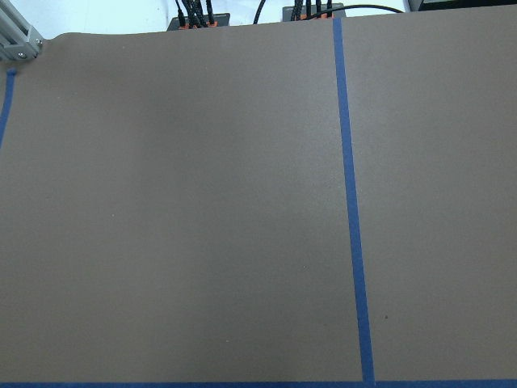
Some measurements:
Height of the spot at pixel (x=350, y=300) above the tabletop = 0.00 meters
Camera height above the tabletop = 0.36 meters
